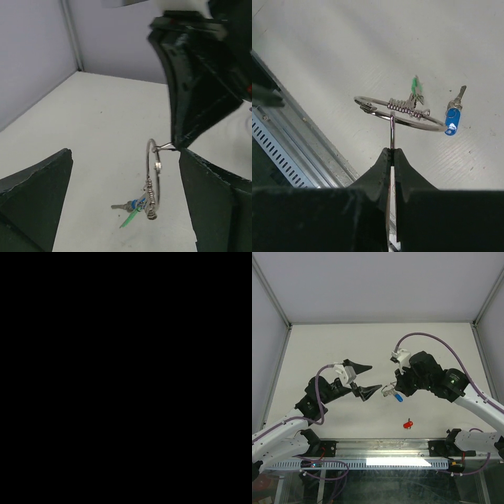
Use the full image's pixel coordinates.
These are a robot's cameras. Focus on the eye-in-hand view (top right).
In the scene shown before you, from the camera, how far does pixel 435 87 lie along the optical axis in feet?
1.169

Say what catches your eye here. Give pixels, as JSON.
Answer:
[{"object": "keyring", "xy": [407, 110]}]

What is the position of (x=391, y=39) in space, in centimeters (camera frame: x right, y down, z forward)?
(2.5, -15.9, 37.3)

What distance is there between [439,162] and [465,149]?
0.053 meters

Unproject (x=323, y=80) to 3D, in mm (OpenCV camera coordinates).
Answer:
(-105, -88, 409)

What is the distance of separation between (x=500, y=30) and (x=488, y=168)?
23.6cm

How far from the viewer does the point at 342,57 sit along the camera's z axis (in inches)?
15.66

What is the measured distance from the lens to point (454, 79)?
1.140 ft

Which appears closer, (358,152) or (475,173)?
(475,173)

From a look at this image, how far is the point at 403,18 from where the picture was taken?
36.7cm

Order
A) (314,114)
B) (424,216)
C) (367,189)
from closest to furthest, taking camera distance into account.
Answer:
1. (424,216)
2. (367,189)
3. (314,114)

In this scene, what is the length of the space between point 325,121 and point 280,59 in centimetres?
16.1

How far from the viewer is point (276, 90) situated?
439 millimetres

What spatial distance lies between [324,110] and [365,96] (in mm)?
89

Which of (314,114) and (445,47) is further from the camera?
(314,114)

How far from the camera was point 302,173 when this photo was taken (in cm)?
42.8

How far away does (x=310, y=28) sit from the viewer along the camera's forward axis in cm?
41.3

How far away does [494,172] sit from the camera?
1.101 ft
